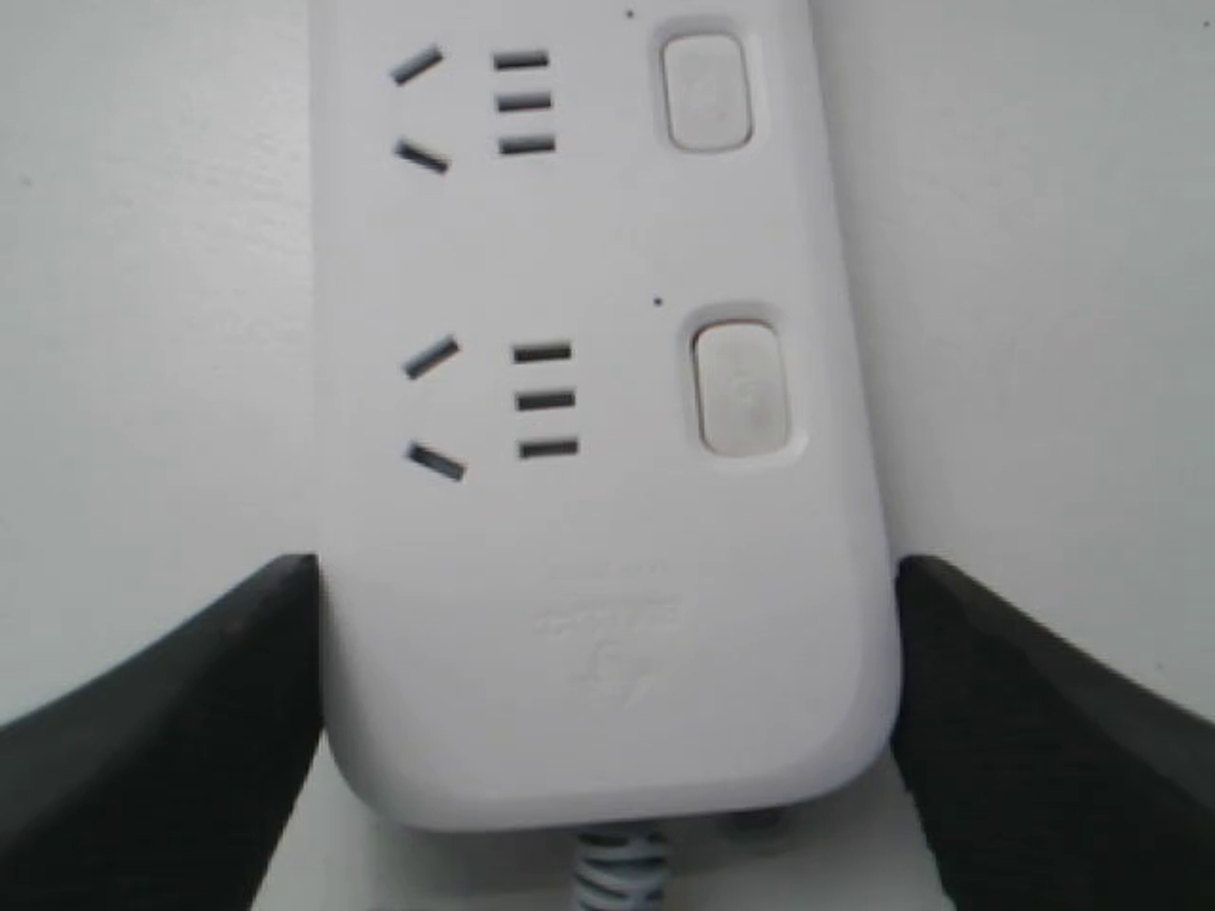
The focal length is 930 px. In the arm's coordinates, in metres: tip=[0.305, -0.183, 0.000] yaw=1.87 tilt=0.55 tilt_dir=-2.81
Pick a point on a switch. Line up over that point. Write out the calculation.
Switch: pixel (741, 365)
Going straight down, the gripper lands at: (617, 662)
Error right in the picture ≈ 0.015 m
Error up in the picture ≈ 0.036 m
Picture right, in the arm's axes = (cos(yaw), sin(yaw)) = (cos(1.87), sin(1.87)) = (-0.295, 0.956)
Picture up, in the arm's axes = (-sin(yaw), cos(yaw)) = (-0.956, -0.295)
Move = error right · picture right + error up · picture up = 0.015 · (-0.295, 0.956) + 0.036 · (-0.956, -0.295) = (-0.039, 0.004) m
New position = tip + move = (0.305, -0.183) + (-0.039, 0.004) = (0.266, -0.179) m
Length of the move = √((-0.039)² + 0.004²) = 0.039 m
Lined up already (within 0.02 m)? 0.039 ≥ 0.02, so no
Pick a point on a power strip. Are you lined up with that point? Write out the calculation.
Power strip: pixel (604, 558)
Going straight down, the gripper lands at: (617, 662)
Error right in the picture ≈ -0.002 m
Error up in the picture ≈ 0.012 m
Picture right, in the arm's axes = (cos(yaw), sin(yaw)) = (cos(1.87), sin(1.87)) = (-0.295, 0.956)
Picture up, in the arm's axes = (-sin(yaw), cos(yaw)) = (-0.956, -0.295)
Move = error right · picture right + error up · picture up = -0.002 · (-0.295, 0.956) + 0.012 · (-0.956, -0.295) = (-0.011, -0.005) m
New position = tip + move = (0.305, -0.183) + (-0.011, -0.005) = (0.294, -0.188) m
Length of the move = √((-0.011)² + (-0.005)²) = 0.012 m
Lined up (within 0.02 m)? 0.012 < 0.02, so yes
